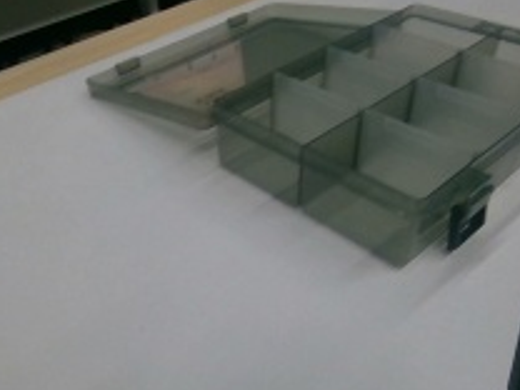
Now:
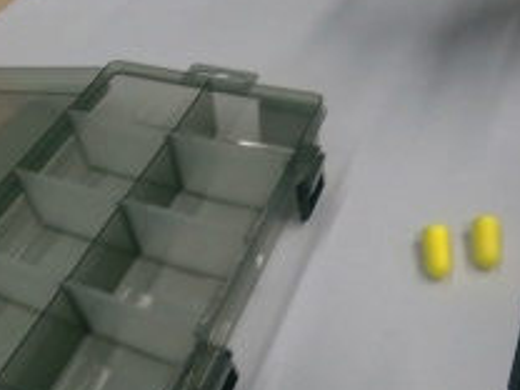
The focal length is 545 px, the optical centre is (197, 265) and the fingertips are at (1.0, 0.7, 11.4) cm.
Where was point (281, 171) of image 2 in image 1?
out of view
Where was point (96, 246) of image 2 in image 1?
[392, 97]
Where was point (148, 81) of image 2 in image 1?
[439, 25]
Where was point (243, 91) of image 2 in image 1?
out of view
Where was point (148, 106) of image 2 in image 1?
[439, 37]
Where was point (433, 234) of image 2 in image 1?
out of view
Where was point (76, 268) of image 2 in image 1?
[375, 105]
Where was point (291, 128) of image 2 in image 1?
out of view
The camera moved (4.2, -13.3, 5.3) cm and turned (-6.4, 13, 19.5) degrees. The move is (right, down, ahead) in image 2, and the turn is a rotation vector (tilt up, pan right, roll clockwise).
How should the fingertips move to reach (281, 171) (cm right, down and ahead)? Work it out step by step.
Same point in image 1: out of view, so can't triangulate
Depth by eye ~ 25.8 cm
Right of the camera = (x - centre x) * depth / focal length = (281 - 197) * 25.8 / 545 = 4.0 cm
Down from the camera = (y - centre y) * depth / focal length = (171 - 265) * 25.8 / 545 = -4.4 cm
From the fingertips = (right, down, depth) - fingertips = (4.0, -4.4, 25.8) - (1.0, 0.7, 11.4) = (3.0, -5.1, 14.4) cm
Would closing now pinch that exact spot? no
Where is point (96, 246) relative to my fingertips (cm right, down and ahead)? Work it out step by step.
Same point in image 1: (392, 97)
Lens distortion: small
Corrected for the turn = (392, 97) rotated by (6.4, -13, -19.5) degrees = (192, 1)
Parallax in y = 1 - 246 = -245 px
Pixels from centre = 1 - 265 = -264 px
Depth = (focal length * move down - pixels from centre * move ahead) / parallax = (545 * (-13.3) - (-264) * 5.3) / (-245) = (-7248.5 - (-1399.2)) / (-245) = -5849.3 / (-245) = 23.9 cm
Right of the camera = (x - centre x) * depth / focal length = (96 - 197) * 23.9 / 545 = -4.4 cm
Down from the camera = (y - centre y) * depth / focal length = (246 - 265) * 23.9 / 545 = -0.8 cm
From the fingertips = (right, down, depth) - fingertips = (-4.4, -0.8, 23.9) - (1.0, 0.7, 11.4) = (-5.4, -1.5, 12.5) cm
Would closing now pinch that exact spot? no
